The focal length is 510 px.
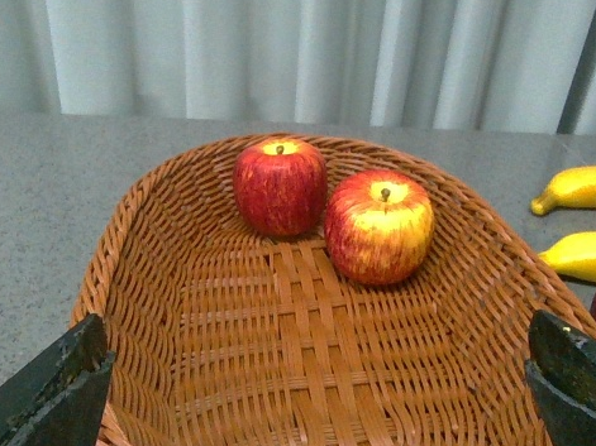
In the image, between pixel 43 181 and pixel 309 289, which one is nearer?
pixel 309 289

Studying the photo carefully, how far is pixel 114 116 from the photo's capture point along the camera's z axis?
2.087ft

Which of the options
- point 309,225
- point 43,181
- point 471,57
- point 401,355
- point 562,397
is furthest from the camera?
point 471,57

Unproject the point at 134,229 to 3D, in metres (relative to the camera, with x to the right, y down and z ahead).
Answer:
(-0.099, 0.004, 0.301)

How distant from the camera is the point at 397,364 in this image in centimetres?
28.4

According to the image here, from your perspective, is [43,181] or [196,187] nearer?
[196,187]

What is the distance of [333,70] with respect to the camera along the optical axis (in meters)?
0.640

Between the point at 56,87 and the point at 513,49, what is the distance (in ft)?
1.960

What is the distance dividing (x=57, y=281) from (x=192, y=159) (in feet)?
0.431

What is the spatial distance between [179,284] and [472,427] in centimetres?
18.7

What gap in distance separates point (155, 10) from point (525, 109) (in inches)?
19.25

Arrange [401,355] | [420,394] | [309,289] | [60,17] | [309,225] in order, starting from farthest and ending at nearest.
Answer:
[60,17] > [309,225] > [309,289] > [401,355] > [420,394]

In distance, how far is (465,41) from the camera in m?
0.614

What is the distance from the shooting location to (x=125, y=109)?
0.660 metres

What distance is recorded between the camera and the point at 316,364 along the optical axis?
278 mm

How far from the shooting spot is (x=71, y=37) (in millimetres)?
590

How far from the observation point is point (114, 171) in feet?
1.629

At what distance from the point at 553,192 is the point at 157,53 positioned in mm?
488

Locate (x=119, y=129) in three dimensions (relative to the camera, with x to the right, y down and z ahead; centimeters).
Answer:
(-21.7, -11.4, 59.8)

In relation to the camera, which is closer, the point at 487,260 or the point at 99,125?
the point at 487,260

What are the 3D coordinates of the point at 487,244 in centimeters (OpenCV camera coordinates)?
(11.5, 1.3, 31.5)

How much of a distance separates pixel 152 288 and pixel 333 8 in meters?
0.443

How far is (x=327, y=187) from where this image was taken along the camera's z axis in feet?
1.219
